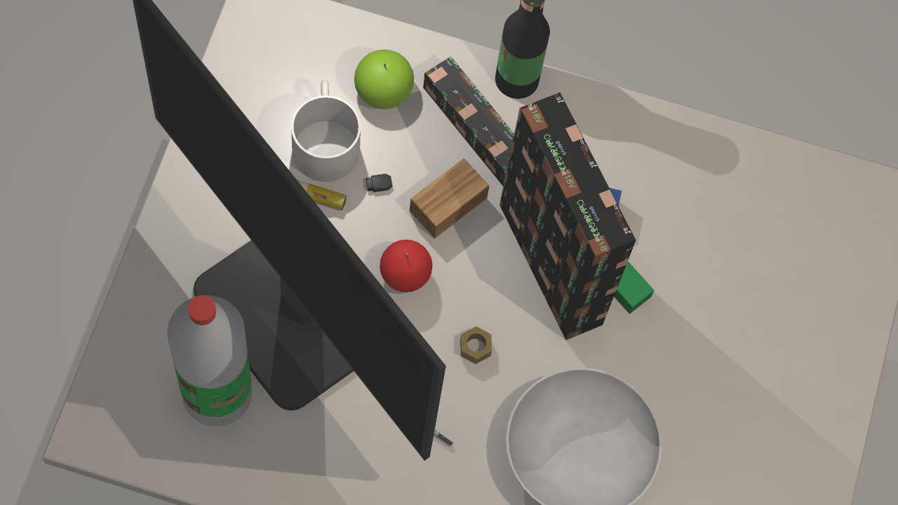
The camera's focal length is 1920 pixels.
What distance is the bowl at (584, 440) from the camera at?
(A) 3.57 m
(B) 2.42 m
(B) 2.42 m
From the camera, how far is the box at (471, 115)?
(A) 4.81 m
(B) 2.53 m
(B) 2.53 m
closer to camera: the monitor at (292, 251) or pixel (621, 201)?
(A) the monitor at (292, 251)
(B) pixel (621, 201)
(A) the monitor at (292, 251)
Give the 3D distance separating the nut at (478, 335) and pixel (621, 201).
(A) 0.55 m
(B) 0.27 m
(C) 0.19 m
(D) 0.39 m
(B) 0.27 m
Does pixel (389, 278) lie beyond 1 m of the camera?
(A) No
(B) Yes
(B) Yes
